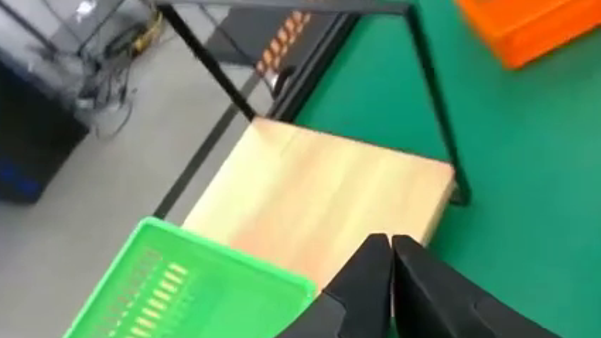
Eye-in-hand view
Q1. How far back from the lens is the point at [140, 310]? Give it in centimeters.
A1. about 33.2 cm

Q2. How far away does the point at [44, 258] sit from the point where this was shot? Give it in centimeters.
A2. about 193.9 cm

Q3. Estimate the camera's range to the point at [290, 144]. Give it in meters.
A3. about 0.381 m

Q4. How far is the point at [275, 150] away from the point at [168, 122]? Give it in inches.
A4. about 70.3 in

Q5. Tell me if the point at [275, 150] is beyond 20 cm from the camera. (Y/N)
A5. Y

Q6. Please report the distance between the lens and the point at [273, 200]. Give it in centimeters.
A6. about 35.6 cm

